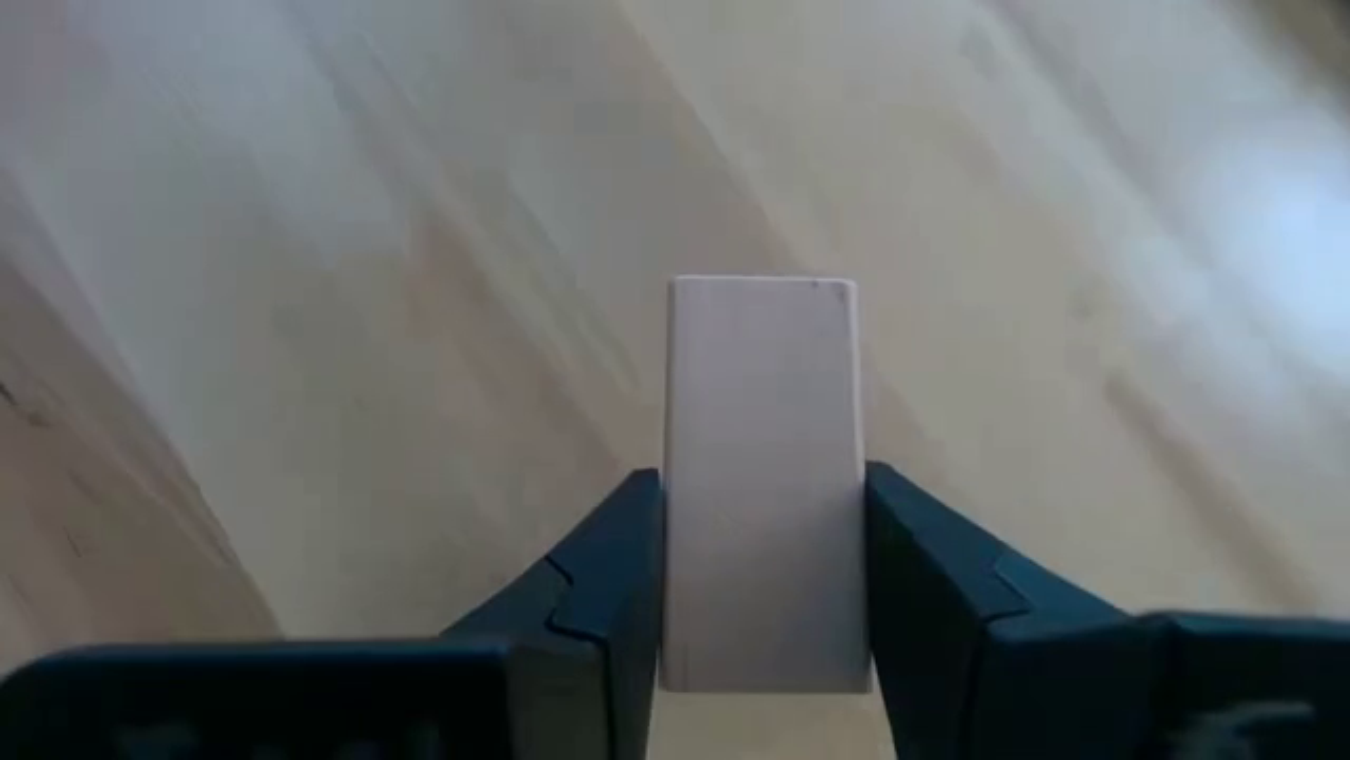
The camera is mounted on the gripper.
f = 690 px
Quick question, how long is the plain tan wooden block? I need it in m. Tell me briefly. close to 0.058 m
Would you mind estimating how wide the plain tan wooden block is? I need it in m. Answer in a sentence. It measures about 0.027 m.
Guess how far the plain tan wooden block is from the lens. I need it in m. Tell me briefly. 0.090 m or so.
